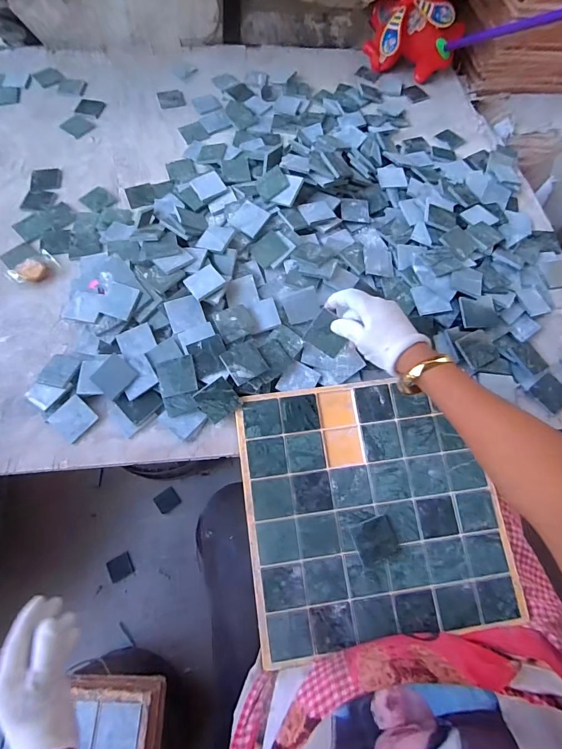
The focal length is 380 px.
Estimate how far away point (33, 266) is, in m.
0.625
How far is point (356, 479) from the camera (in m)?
0.484
